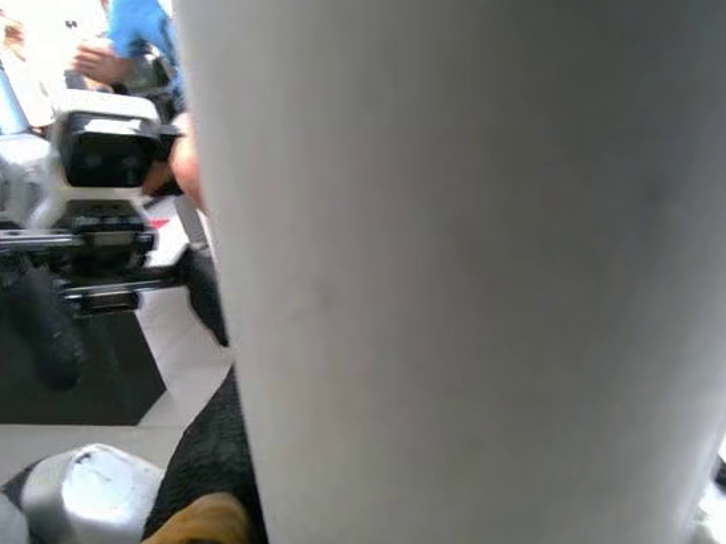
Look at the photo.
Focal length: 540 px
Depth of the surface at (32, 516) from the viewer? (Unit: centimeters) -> 34.5 centimeters from the camera.
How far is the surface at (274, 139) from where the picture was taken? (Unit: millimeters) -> 48 millimeters or so.
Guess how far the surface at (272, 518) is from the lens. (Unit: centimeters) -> 6.3 centimeters.
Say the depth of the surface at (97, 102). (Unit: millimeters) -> It's roughly 259 millimeters from the lens.
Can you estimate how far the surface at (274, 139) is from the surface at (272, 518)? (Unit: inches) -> It's about 1.7 inches.
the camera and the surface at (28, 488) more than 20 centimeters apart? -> Yep.
